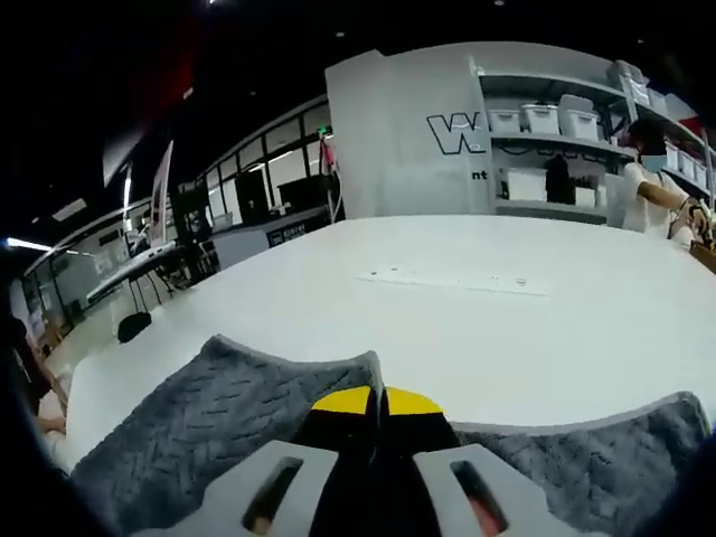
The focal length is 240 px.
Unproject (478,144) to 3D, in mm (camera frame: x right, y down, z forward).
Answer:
(1135, -1427, 2029)

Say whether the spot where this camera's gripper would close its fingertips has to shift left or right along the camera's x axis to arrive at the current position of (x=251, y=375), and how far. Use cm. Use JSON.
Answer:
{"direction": "left", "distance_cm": 11.4}

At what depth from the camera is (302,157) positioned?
11.107ft

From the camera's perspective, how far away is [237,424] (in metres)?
0.121

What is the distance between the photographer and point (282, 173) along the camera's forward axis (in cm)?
368.0

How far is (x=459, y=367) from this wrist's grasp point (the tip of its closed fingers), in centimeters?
7.3

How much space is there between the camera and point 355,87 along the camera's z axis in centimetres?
209.1

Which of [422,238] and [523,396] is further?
[422,238]

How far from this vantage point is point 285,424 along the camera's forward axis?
0.393 feet

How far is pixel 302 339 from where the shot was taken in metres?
0.236

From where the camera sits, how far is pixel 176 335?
26.9 cm

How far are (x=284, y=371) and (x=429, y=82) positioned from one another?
114.28 inches

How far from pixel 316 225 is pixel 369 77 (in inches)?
74.93

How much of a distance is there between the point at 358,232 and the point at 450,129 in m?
2.178

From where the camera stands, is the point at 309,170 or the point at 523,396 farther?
the point at 309,170

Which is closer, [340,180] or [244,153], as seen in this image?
[340,180]

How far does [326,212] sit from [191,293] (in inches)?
90.35

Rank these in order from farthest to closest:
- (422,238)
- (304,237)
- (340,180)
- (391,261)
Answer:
(340,180), (304,237), (422,238), (391,261)

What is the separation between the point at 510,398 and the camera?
12.8cm

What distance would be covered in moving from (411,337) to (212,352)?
0.202 metres

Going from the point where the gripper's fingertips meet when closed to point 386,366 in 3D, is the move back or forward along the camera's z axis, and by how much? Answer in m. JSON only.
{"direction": "forward", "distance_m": 0.057}

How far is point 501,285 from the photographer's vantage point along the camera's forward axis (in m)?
0.277

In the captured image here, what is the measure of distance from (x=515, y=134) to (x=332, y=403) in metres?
2.090

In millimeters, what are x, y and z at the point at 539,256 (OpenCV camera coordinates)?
(305, -41, 349)

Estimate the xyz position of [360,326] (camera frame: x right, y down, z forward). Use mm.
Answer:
(-11, 50, 247)

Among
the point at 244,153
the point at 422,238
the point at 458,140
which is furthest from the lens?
the point at 244,153

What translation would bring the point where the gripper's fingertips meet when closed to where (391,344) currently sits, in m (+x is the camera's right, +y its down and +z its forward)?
(0.007, 0.004, 0.084)
